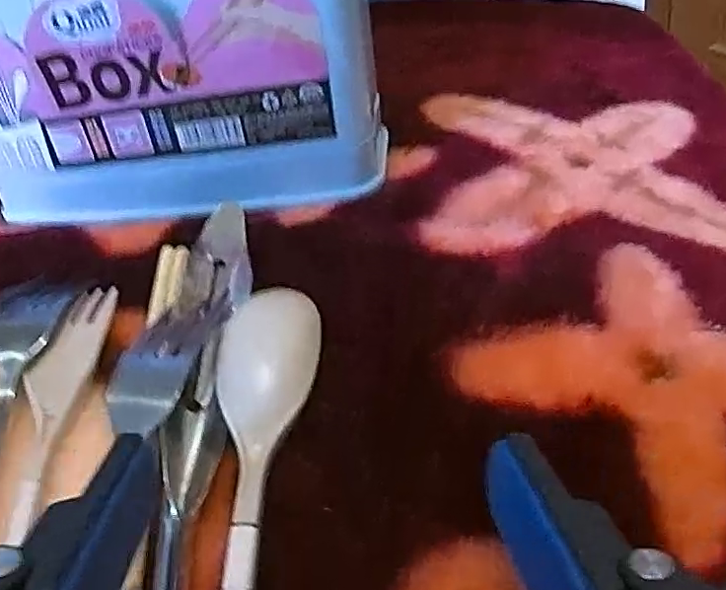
Which sits further from the lens, the surface at (x=635, y=299) or the knife seen at (x=223, y=246)?
[A] the surface at (x=635, y=299)
[B] the knife seen at (x=223, y=246)
-> [B] the knife seen at (x=223, y=246)
Which sits further from the lens, the surface at (x=422, y=95) or the surface at (x=487, y=455)?
[A] the surface at (x=487, y=455)
[B] the surface at (x=422, y=95)
-> [B] the surface at (x=422, y=95)
Which sits further from the lens, the pale spoon seen at (x=263, y=392) or the surface at (x=636, y=281)?
[A] the pale spoon seen at (x=263, y=392)
[B] the surface at (x=636, y=281)
-> [B] the surface at (x=636, y=281)
Which sits further from the lens, the surface at (x=337, y=130) or the surface at (x=486, y=548)?
[A] the surface at (x=337, y=130)
[B] the surface at (x=486, y=548)
-> [A] the surface at (x=337, y=130)
Calculate the distance from the pale spoon seen at (x=263, y=392) to the knife seen at (x=223, y=246).
[A] 0.093 m
[B] 0.066 m
-> [B] 0.066 m
Please report the distance between the lens and the surface at (x=198, y=403).
[A] 0.320 m
[B] 0.146 m
-> [B] 0.146 m
